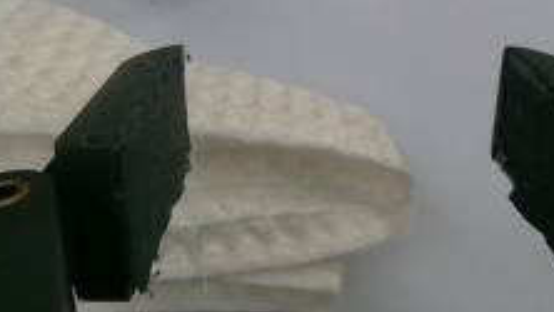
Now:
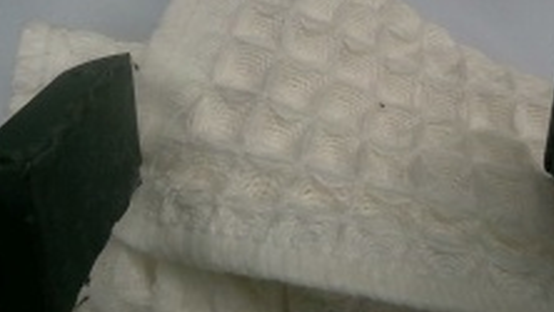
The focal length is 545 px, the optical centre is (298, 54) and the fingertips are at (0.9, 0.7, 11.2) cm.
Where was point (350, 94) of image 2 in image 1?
[64, 71]
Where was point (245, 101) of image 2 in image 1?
out of view
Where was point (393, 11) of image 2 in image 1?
[106, 33]
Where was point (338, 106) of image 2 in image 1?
[54, 76]
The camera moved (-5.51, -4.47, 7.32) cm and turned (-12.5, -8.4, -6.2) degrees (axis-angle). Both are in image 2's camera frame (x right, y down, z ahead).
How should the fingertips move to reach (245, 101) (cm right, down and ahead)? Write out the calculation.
Same point in image 1: out of view, so can't triangulate
Depth ≈ 10.4 cm
Right of the camera = (x − centre x) × depth / focal length = (245 − 298) × 10.4 / 545 = -1.0 cm
Down from the camera = (y − centre y) × depth / focal length = (101 − 54) × 10.4 / 545 = 0.9 cm
Offset = (right, down, depth) − fingertips = (-1.0, 0.9, 10.4) − (0.9, 0.7, 11.2) = (-1.9, 0.2, -0.8) cm
Between the fingers? yes
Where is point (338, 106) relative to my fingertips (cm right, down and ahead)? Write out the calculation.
Same point in image 1: (54, 76)
Lens distortion: small
Without the rotation = (54, 76) rotated by (12.5, 8.4, 6.2) degrees = (146, -64)
Disparity in x = 146 − 338 = -192 px
Pixels from centre = 146 − 298 = -152 px
Depth = (focal length × move right − pixels from centre × move ahead) / disparity = (545 × (-5.51) − (-152) × 7.32) / (-192) = (-3002.95 − (-1112.64)) / (-192) = -1890.31 / (-192) = 9.8 cm
Right of the camera = (x − centre x) × depth / focal length = (338 − 298) × 9.8 / 545 = 0.7 cm
Down from the camera = (y − centre y) × depth / focal length = (106 − 54) × 9.8 / 545 = 0.9 cm
Offset = (right, down, depth) − fingertips = (0.7, 0.9, 9.8) − (0.9, 0.7, 11.2) = (-0.2, 0.2, -1.4) cm
Between the fingers? yes
